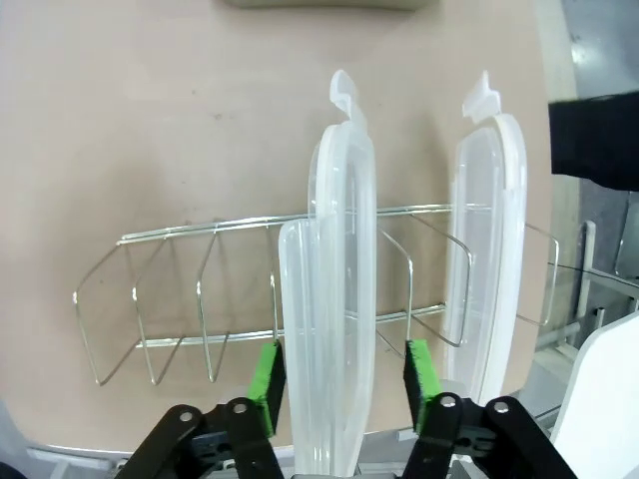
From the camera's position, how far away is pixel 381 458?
137.2 cm

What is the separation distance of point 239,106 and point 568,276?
168.9 cm

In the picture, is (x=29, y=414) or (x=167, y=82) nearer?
(x=167, y=82)

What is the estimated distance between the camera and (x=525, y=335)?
33.6cm

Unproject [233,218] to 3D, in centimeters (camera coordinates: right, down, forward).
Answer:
(-6.3, -2.2, 26.2)

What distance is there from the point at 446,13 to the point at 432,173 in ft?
0.474

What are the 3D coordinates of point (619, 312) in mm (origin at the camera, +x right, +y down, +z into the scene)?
(1722, 376, 1541)

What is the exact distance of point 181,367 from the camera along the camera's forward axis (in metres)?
0.279

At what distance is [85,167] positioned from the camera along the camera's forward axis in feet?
0.768

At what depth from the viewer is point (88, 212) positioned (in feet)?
0.793

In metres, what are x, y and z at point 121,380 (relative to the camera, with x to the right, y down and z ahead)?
(-0.175, 0.118, 0.273)

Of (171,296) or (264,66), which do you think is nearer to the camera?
(264,66)

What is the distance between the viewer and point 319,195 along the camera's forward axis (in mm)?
118

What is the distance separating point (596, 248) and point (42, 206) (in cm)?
196.5

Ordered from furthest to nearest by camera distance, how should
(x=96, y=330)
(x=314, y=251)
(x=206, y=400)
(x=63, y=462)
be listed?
(x=63, y=462) → (x=206, y=400) → (x=96, y=330) → (x=314, y=251)

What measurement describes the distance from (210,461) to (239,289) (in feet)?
0.610

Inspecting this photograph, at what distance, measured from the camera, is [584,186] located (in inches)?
51.84

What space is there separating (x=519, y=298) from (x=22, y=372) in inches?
19.78

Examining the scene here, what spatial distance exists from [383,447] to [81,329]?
1431 millimetres

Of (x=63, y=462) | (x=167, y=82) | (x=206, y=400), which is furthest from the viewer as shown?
(x=63, y=462)

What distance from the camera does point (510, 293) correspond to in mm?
131

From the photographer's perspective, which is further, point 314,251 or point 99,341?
point 99,341

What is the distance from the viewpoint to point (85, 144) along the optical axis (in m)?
0.231
